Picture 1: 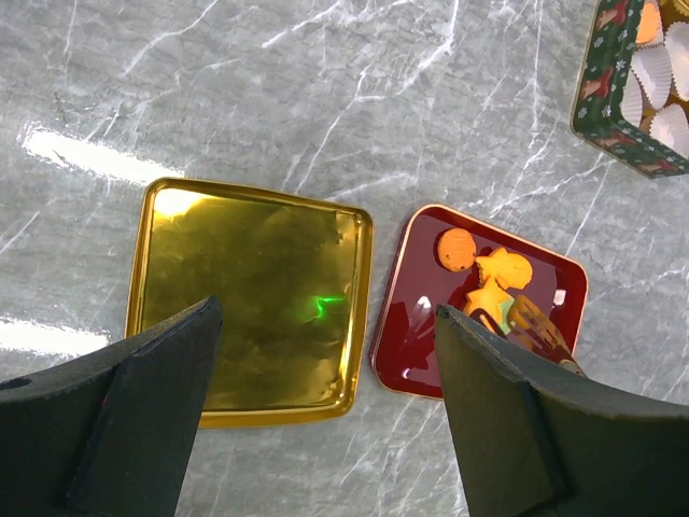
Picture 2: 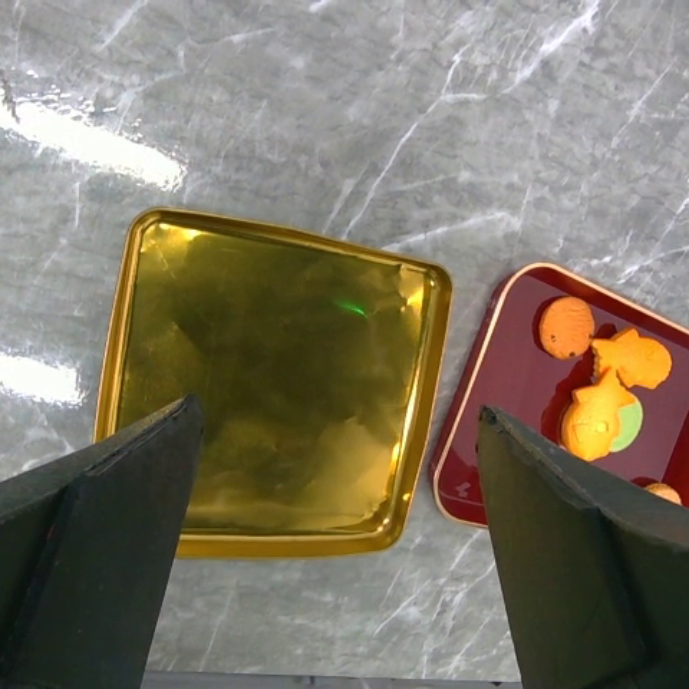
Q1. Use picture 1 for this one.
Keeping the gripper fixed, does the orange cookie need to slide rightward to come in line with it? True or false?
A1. false

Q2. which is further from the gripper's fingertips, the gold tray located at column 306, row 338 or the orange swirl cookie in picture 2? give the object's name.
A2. the orange swirl cookie

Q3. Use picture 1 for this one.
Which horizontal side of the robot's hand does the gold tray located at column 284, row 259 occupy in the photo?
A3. left

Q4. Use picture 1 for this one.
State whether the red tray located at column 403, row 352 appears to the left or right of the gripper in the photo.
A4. right

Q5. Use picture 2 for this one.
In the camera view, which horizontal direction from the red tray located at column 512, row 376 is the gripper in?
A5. left

